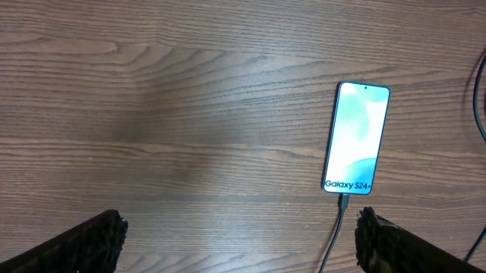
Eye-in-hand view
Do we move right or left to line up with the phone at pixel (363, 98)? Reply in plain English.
Right, that's it.

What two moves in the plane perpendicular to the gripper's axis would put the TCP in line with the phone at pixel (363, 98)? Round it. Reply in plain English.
You'd move 16cm right and 3cm down.

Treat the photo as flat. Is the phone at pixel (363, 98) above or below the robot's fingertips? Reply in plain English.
In the photo, the phone at pixel (363, 98) is above the robot's fingertips.

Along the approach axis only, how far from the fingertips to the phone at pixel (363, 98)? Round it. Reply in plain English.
Approximately 25cm.

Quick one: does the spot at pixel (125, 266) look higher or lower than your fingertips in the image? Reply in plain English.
The spot at pixel (125, 266) is lower in the image.

